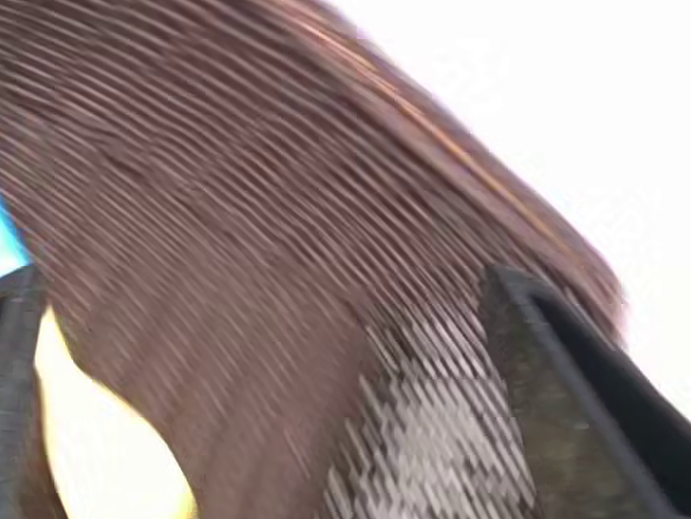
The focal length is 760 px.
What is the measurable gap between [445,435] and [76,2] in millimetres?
207

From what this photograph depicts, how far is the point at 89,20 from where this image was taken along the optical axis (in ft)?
0.761

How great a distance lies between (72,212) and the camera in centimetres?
26.7

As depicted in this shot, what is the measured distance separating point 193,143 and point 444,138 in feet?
0.285

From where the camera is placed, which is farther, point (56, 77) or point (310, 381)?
point (310, 381)

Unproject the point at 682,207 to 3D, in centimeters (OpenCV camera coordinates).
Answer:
(17.5, -2.7, 44.8)

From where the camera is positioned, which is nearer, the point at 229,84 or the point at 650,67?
the point at 229,84

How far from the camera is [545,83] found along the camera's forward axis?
44.3 centimetres

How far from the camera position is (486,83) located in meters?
0.423

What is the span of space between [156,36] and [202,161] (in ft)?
0.182

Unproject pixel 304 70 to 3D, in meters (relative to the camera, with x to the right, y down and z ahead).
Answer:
(-0.013, -0.057, 0.236)

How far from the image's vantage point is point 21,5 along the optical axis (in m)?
0.230

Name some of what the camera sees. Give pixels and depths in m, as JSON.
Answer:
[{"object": "spoon", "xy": [118, 478], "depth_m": 0.255}]

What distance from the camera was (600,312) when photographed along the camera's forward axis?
0.297 m

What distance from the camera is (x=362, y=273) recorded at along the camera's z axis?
329 millimetres

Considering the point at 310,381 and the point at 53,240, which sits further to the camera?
the point at 310,381

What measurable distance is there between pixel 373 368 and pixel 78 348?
137 millimetres

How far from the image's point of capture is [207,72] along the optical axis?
0.242 metres
